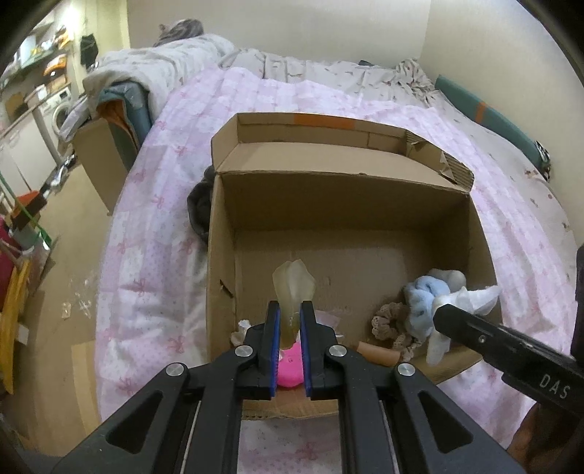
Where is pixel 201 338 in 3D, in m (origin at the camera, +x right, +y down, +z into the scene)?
(-0.093, 0.096, 0.212)

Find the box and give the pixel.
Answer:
(219, 255)

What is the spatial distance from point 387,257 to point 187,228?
0.269 m

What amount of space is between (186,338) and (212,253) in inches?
5.17

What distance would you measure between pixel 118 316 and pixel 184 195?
20.3 cm

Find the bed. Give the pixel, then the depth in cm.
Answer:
[153,204], 27.8 cm

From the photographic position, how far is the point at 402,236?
0.924 ft

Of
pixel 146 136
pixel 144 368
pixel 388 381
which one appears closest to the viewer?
pixel 388 381

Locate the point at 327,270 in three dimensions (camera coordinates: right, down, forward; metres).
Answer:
(0.044, 0.026, 0.253)

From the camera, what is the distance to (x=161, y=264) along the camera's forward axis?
25.0cm

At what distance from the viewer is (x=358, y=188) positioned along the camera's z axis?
0.644ft

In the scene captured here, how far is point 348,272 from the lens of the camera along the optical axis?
254 millimetres

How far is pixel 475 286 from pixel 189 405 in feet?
0.934

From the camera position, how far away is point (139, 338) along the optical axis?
0.642 feet

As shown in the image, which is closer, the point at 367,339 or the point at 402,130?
the point at 367,339

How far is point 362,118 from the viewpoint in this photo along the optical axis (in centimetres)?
50.9

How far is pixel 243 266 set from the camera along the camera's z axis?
9.66 inches

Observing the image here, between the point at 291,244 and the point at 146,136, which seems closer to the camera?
the point at 291,244

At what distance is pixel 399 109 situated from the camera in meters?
0.660
